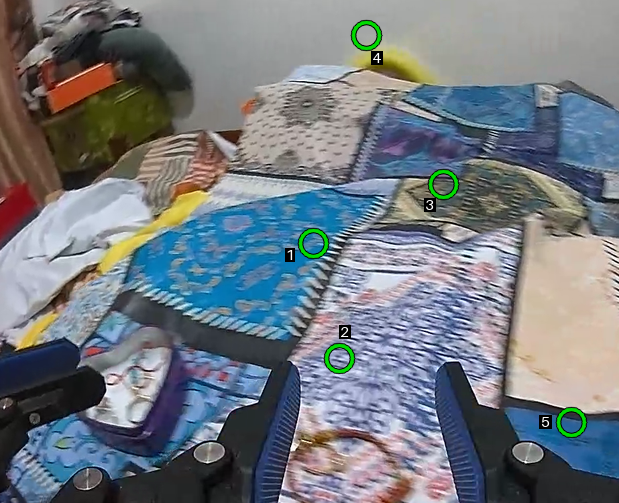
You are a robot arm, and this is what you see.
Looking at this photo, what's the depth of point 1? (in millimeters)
412 mm

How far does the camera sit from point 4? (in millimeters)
1369 mm

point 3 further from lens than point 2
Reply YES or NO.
YES

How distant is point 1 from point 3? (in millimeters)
197 mm

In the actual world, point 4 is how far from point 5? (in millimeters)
1484 mm

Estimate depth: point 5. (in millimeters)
184 mm

